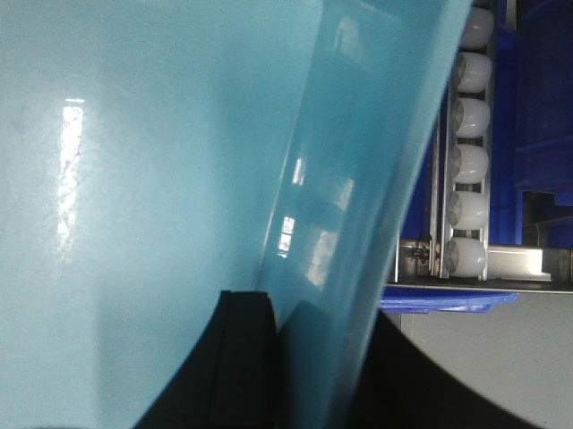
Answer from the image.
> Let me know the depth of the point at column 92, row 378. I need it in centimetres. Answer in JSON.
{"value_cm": 18.0}
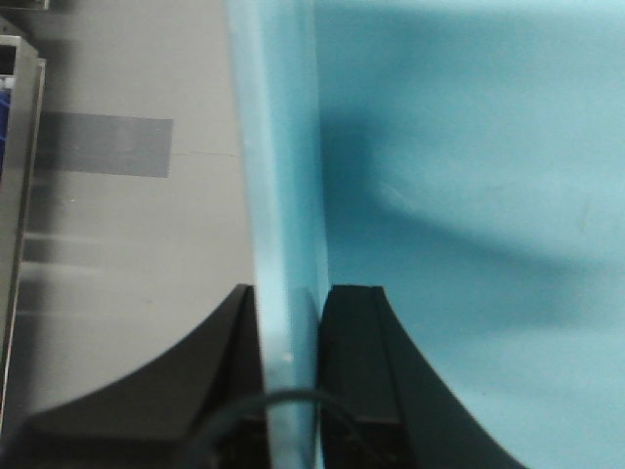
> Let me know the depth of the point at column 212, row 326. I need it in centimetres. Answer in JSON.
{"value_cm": 8.8}
